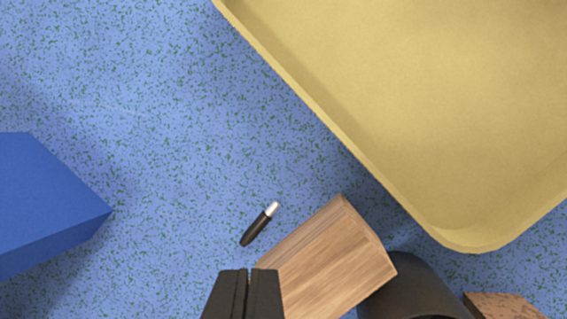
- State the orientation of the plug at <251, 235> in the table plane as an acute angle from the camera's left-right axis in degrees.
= 50
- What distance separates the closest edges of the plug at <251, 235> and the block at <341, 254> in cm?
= 1.3
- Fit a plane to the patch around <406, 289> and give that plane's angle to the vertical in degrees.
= 1
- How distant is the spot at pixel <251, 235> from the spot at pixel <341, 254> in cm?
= 7.8
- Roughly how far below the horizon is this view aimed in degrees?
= 82
